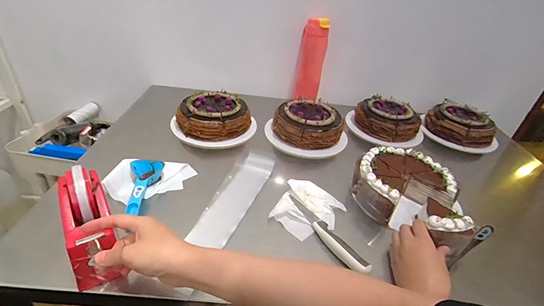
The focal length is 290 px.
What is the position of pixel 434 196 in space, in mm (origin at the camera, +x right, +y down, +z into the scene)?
(304, 82, 544)

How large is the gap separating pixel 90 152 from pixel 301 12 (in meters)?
0.645

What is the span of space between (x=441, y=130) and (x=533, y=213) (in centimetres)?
80.5

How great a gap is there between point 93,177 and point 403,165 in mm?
554

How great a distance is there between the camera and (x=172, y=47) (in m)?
0.995

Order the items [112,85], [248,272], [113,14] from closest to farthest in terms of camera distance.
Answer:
[248,272], [113,14], [112,85]

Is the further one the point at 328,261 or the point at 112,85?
the point at 112,85

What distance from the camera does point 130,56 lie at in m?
1.014

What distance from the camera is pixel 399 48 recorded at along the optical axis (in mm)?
846

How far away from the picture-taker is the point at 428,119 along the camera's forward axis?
2.733ft

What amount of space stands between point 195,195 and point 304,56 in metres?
0.510

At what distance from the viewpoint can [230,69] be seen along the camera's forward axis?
100.9 centimetres

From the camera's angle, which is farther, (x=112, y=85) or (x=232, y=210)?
(x=112, y=85)

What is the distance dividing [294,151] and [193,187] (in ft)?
0.825

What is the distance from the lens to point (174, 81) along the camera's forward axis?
105.6 centimetres

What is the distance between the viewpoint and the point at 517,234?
1.270m

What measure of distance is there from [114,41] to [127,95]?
18.9 cm

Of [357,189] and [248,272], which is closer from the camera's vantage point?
[248,272]

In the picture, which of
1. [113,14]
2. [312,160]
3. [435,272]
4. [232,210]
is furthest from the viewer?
[113,14]

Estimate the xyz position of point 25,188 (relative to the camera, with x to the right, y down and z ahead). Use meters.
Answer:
(-0.964, 0.138, 1.134)

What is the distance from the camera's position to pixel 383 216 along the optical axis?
51.2 cm

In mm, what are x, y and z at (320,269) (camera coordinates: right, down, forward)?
(53, 127, 317)

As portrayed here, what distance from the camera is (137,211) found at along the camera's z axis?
479mm
